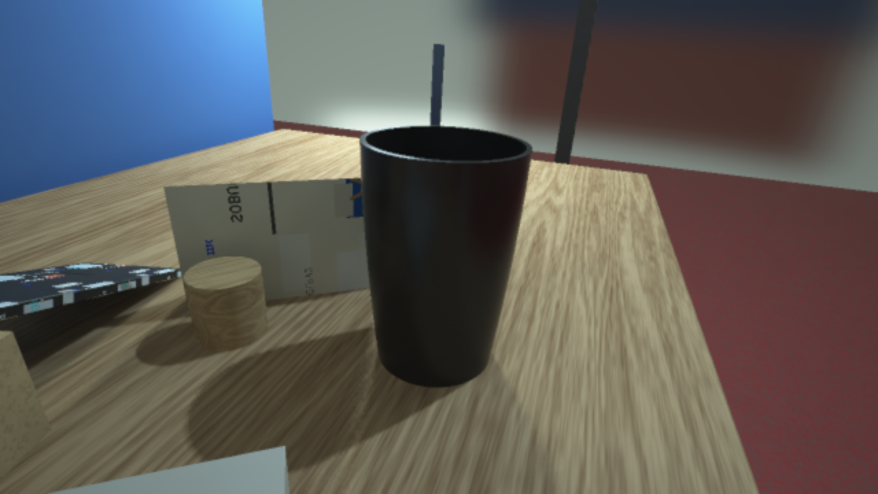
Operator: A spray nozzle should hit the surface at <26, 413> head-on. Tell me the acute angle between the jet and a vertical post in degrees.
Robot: 90°
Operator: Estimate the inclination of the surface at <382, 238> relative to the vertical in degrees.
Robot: 3°
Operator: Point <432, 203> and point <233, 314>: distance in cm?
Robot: 14 cm
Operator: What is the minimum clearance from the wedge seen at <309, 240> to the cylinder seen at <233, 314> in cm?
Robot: 1 cm
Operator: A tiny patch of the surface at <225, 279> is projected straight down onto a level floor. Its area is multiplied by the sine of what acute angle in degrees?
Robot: 90°
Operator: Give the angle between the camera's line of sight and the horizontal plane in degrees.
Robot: 25°
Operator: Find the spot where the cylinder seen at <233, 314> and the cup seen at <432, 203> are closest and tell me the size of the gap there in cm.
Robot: 7 cm
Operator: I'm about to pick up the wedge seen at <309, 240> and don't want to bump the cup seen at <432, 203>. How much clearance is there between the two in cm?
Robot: 4 cm
